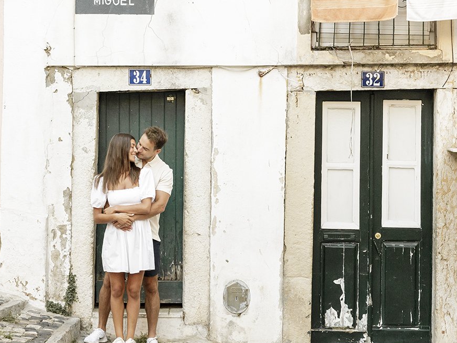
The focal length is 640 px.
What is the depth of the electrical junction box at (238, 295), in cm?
620.3
